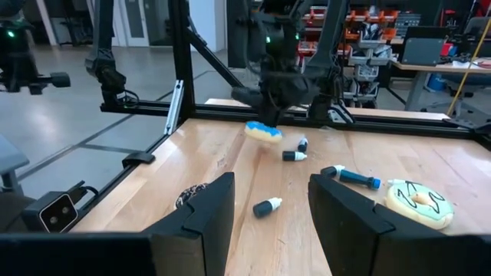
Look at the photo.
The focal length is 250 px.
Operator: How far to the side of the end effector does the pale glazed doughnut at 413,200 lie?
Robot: right by 226 millimetres
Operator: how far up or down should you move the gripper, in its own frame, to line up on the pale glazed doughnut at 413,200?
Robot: down by 149 millimetres
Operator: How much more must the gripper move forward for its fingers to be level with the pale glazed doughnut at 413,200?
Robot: about 202 millimetres
